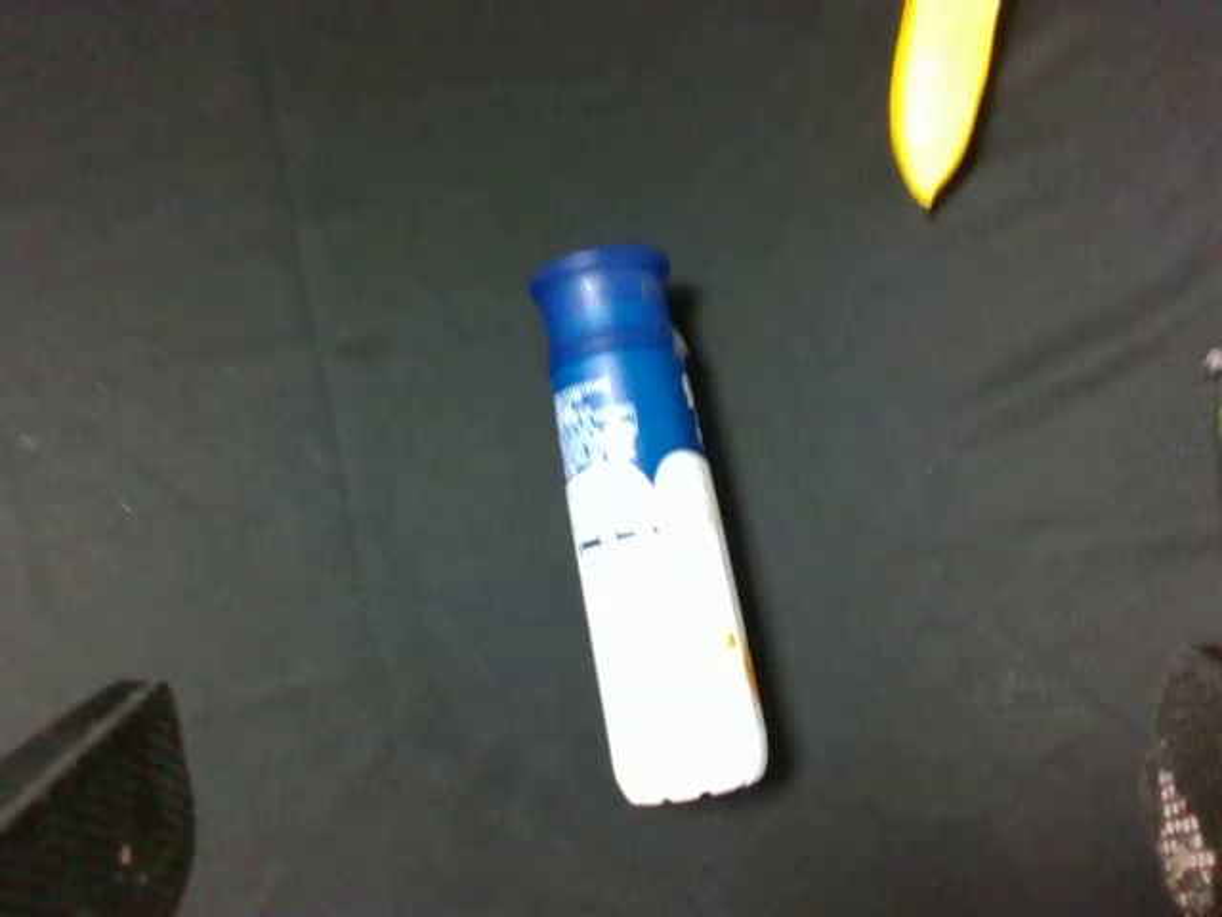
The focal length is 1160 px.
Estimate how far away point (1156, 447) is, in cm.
41.6
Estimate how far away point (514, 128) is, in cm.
43.0
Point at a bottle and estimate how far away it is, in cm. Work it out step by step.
Pixel: (650, 612)
Edge pixels: (598, 247), (698, 798)
Span in the image = sqrt((698 - 598)**2 + (798 - 247)**2) = 560 px
Real span ~ 17.7 cm
Distance from the camera = focal length * real span / span in the image = 1160 * 17.7 / 560 = 36.7 cm
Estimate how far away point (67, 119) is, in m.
0.428
